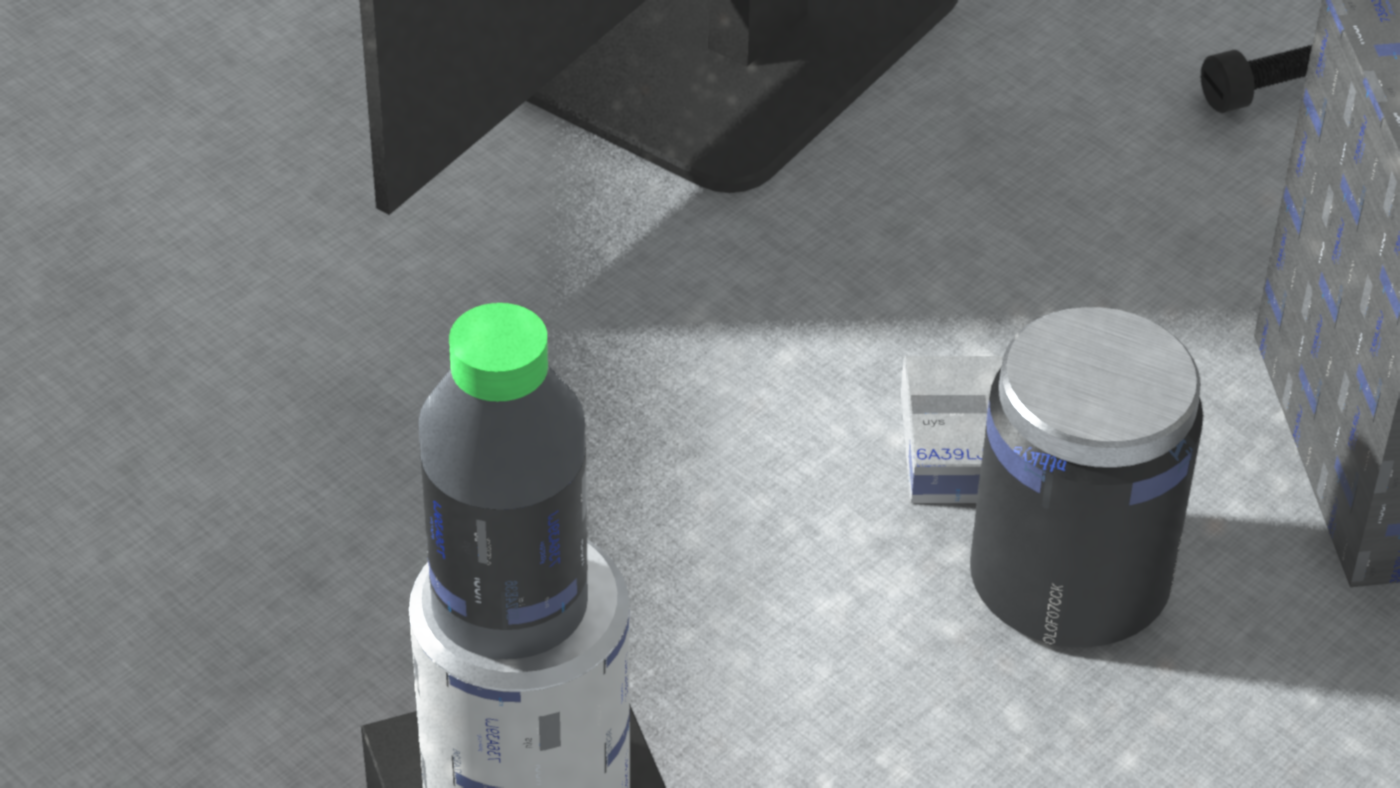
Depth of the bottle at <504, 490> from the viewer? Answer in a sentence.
The range from the camera to the bottle at <504, 490> is 0.95m.
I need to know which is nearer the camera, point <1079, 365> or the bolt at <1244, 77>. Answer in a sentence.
Looking at point <1079, 365> and the bolt at <1244, 77>, the camera sits closer to point <1079, 365>.
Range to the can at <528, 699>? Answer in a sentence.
In camera coordinates, the can at <528, 699> has a depth of 1.01m.
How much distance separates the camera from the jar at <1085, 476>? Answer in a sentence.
Measured from the camera, the jar at <1085, 476> is 1.25m away.
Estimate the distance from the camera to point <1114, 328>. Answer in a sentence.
The camera's distance to point <1114, 328> comes out to 1.28m.
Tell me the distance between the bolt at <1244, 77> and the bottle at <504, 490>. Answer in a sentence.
The 3D distance between the bolt at <1244, 77> and the bottle at <504, 490> comes to 0.72m.
